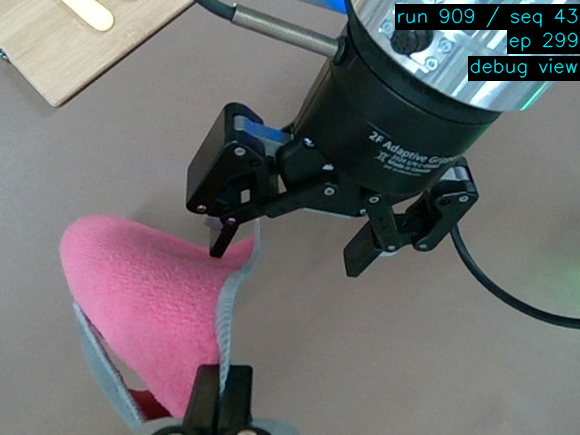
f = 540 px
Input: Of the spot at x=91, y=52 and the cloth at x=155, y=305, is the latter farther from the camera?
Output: nope
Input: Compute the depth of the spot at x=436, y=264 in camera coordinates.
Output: 69.8 cm
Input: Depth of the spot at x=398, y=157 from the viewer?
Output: 26.1 cm
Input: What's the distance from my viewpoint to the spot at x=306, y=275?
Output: 62.6 cm
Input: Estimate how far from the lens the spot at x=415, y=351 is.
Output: 68.5 cm
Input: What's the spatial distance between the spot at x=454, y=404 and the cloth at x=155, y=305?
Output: 62.0 cm
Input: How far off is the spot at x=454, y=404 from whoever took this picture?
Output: 70.9 cm
